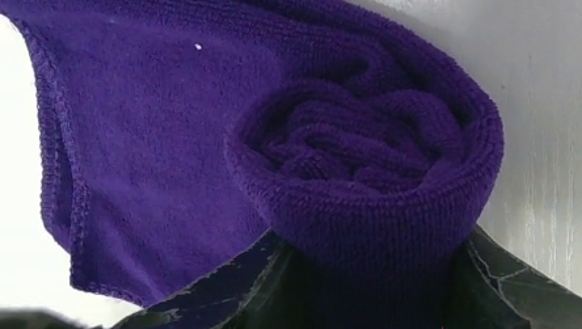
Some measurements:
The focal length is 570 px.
[request] I need the actual distance from pixel (x=4, y=165) to pixel (x=283, y=163), not the on-screen one. A rough figure will do. Use a full sentence.
[reply] Measured point to point, pixel (x=4, y=165) and pixel (x=283, y=163) are 19 centimetres apart.
[request] What's the depth to pixel (x=396, y=220)? A rough figure will do. Use a full sentence.
[reply] Measured from the camera, pixel (x=396, y=220) is 10 centimetres away.
[request] Using depth, how far is pixel (x=396, y=220) from pixel (x=203, y=165)? A rough figure will do. Tell me briefly.
[reply] Straight-line distance, pixel (x=396, y=220) to pixel (x=203, y=165): 9 centimetres.
[request] From this vantage point, how far off is pixel (x=197, y=160)? A rough figure will do. Use a full sentence.
[reply] The z-distance from the camera to pixel (x=197, y=160) is 18 centimetres.
